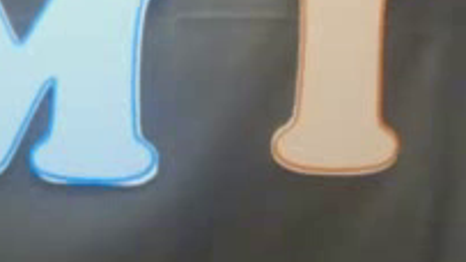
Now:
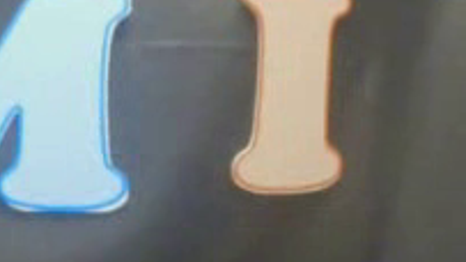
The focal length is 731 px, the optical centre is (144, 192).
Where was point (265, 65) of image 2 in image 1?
[307, 37]
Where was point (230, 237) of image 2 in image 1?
[271, 218]
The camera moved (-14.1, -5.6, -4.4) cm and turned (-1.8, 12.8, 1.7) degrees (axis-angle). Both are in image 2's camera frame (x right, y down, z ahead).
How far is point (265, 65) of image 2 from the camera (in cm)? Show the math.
Match in image 1: (307, 37)
Lens distortion: too large to triangulate
Estimated depth ≈ 85.9 cm
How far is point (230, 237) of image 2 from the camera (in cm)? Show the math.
Match in image 1: (271, 218)
Lens distortion: too large to triangulate
Estimated depth ≈ 86.1 cm
